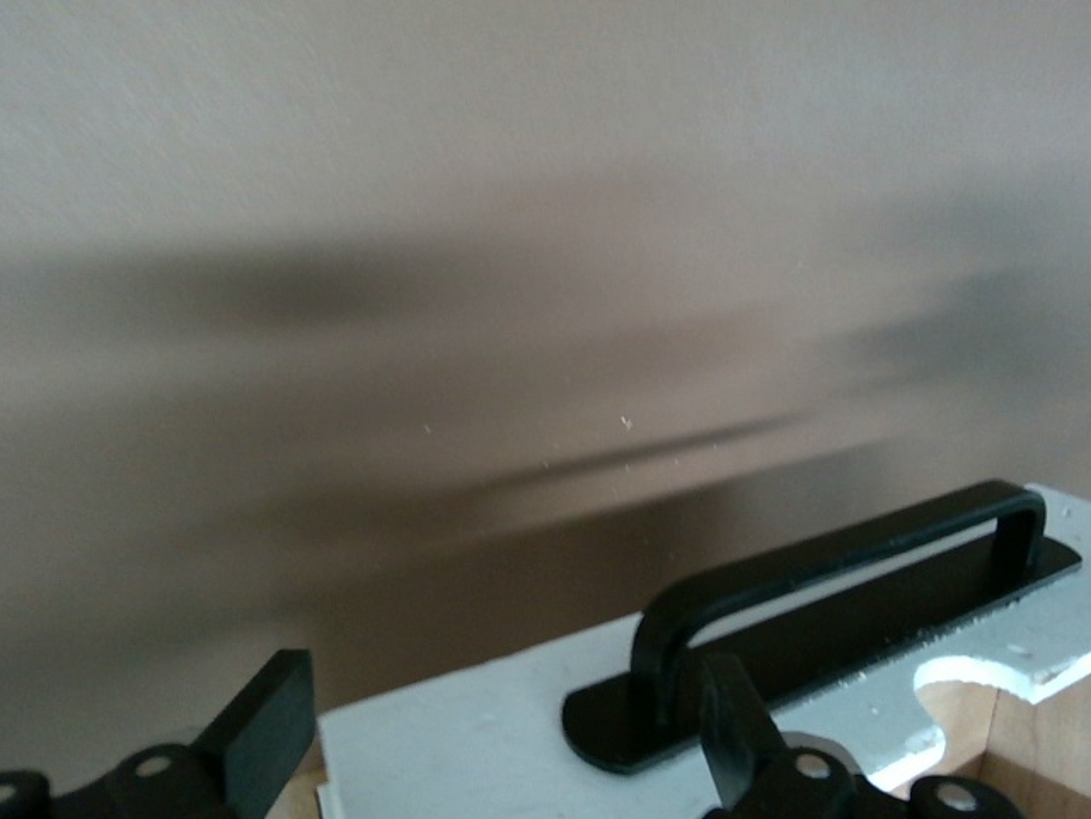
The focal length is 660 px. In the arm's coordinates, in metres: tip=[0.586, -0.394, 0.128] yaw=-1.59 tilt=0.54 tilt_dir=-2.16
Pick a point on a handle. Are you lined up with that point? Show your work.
Handle: pixel (710, 596)
Where the gripper would land: (382, 466)
Offset right in the picture ~ 0.055 m
Offset up in the picture ~ 0.008 m (as if seen from straight overhead; perspective puts the point's pixel below the landing spot)
Picture right, in the arm's axes = (cos(yaw), sin(yaw)) = (cos(-1.59), sin(-1.59)) = (-0.019, -1.000)
Picture up, in the arm's axes = (-sin(yaw), cos(yaw)) = (1.000, -0.019)
Move = offset right * picture right + offset up * picture up = 0.055 * (-0.019, -1.000) + 0.008 * (1.000, -0.019) = (0.007, -0.055) m
Target = tip + move = (0.586, -0.394) + (0.007, -0.055) = (0.593, -0.449) m
Length of the move = sqrt(0.007**2 + (-0.055)**2) = 0.055 m
Lined up (within 0.02 m)? 0.055 >= 0.02, so no
